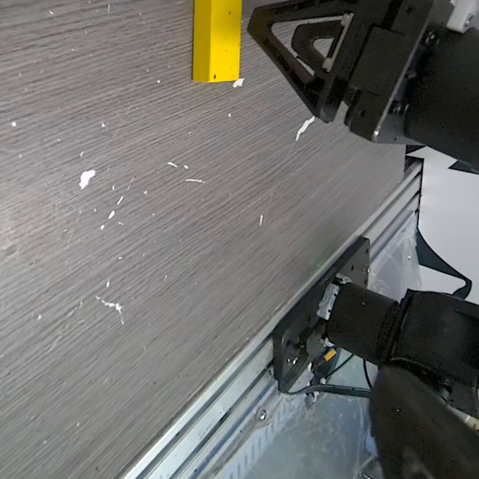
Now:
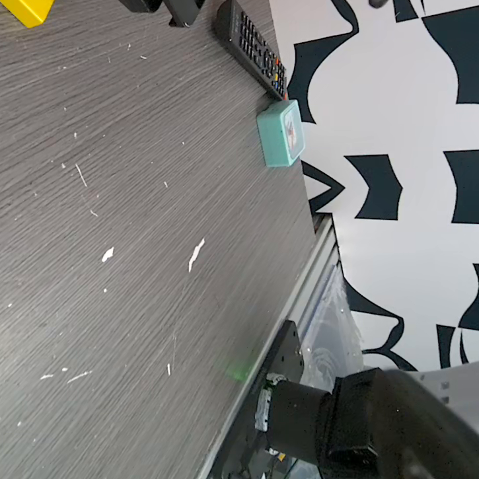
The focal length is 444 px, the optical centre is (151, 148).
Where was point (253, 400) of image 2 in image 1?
[320, 289]
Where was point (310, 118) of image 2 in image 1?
hidden
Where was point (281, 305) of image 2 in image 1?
[360, 221]
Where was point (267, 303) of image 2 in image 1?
[349, 213]
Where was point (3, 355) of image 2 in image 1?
[146, 122]
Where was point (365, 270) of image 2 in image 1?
[442, 225]
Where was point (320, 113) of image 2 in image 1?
hidden
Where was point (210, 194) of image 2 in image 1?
hidden
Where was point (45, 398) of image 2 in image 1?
[168, 182]
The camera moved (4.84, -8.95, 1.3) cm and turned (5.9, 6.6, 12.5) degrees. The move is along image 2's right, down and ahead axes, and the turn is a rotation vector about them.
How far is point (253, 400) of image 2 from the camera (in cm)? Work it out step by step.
In image 1: (320, 289)
Lens distortion: small, but non-square pixels can throw off triangulation
Depth ~ 44.2 cm
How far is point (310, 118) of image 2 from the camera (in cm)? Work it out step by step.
In image 1: hidden, so can't triangulate
Depth ~ 65.4 cm
